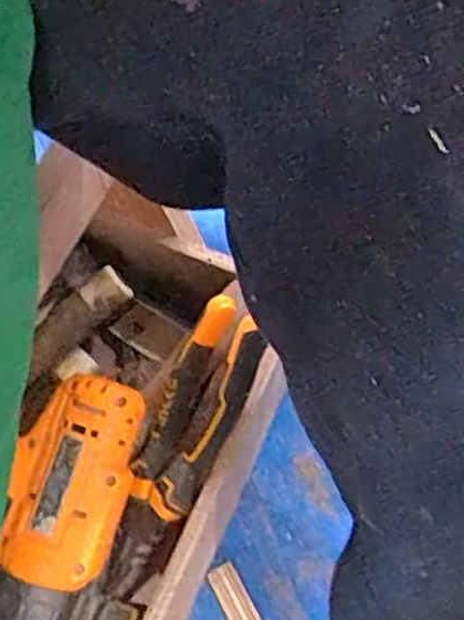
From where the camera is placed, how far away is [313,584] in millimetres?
488

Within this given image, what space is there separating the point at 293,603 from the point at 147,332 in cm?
21.3

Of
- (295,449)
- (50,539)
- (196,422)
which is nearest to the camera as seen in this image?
(50,539)

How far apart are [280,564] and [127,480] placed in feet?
0.433

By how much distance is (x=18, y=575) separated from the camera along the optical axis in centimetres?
40.4

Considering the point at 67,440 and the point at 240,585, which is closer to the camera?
the point at 67,440

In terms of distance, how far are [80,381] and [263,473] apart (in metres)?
0.158

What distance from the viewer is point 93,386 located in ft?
1.383

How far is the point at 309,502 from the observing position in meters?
0.508

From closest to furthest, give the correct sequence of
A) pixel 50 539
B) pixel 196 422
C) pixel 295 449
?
pixel 50 539, pixel 196 422, pixel 295 449

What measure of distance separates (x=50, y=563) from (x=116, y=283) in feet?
0.583

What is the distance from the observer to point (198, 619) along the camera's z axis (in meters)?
0.482

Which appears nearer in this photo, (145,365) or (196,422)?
(196,422)

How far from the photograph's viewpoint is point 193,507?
42.7 centimetres

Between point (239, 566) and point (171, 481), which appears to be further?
point (239, 566)

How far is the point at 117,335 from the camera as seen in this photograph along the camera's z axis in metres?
0.545

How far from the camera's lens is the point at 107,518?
1.368 ft

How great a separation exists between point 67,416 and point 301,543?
18.7cm

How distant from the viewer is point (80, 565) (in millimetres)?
410

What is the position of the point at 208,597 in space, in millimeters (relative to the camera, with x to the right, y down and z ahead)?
(-15, 187, 486)

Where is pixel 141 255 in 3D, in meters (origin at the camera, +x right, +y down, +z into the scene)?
(-0.062, -0.037, 0.515)

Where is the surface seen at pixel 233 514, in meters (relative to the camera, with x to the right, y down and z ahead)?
(0.001, 0.139, 0.507)

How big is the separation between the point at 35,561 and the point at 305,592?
7.10 inches
